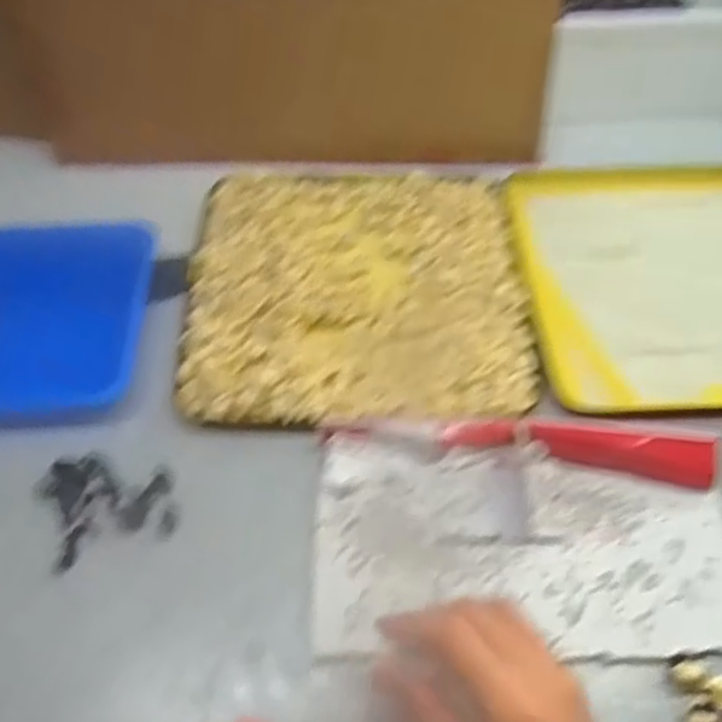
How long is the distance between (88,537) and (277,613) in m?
0.119

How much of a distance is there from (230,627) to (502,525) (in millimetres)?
161

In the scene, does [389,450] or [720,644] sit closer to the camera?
[720,644]

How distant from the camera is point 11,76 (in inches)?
22.96

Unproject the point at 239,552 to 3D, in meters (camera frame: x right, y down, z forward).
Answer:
(-0.069, 0.109, 0.410)

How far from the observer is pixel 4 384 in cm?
60.3

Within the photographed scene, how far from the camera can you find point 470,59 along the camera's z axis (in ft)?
1.974

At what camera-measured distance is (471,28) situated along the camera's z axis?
1.925ft

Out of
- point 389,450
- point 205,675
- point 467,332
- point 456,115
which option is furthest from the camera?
point 456,115

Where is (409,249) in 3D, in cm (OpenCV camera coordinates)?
(3.7, -8.5, 54.7)

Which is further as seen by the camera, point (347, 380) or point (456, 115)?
point (456, 115)

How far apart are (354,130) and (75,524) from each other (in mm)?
407

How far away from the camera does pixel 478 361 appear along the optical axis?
48.0 centimetres

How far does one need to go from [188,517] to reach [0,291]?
0.989 ft

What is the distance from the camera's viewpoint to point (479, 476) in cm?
42.8

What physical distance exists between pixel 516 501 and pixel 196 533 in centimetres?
18.7

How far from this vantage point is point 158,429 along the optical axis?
45.2cm

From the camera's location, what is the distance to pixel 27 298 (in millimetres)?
612

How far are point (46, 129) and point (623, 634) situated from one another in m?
0.582

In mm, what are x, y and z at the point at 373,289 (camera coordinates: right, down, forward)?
(9, -52, 522)

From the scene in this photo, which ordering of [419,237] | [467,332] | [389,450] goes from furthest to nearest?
[419,237]
[467,332]
[389,450]

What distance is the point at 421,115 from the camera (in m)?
0.632

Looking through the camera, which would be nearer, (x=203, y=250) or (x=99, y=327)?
(x=203, y=250)
